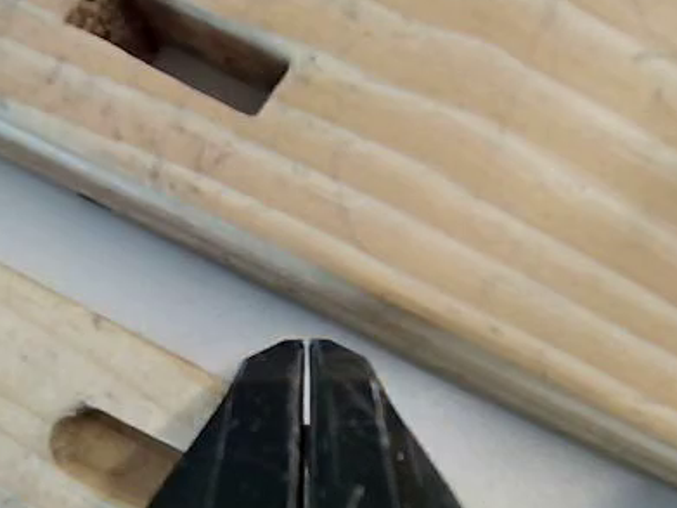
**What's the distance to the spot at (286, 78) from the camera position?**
101 millimetres

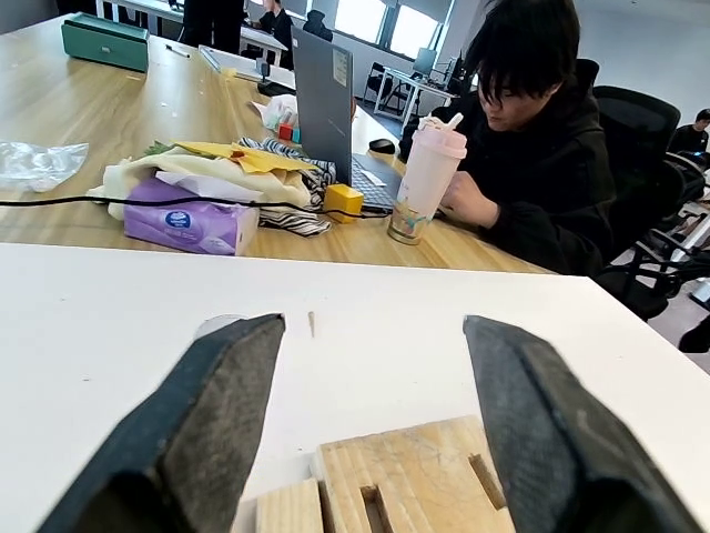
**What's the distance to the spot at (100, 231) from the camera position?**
363 millimetres

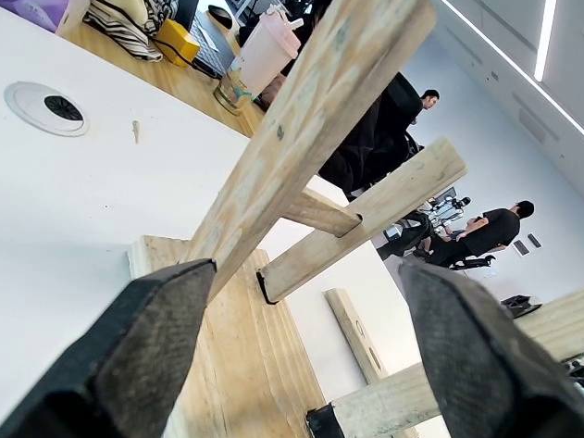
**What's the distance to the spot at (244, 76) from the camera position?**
562 millimetres

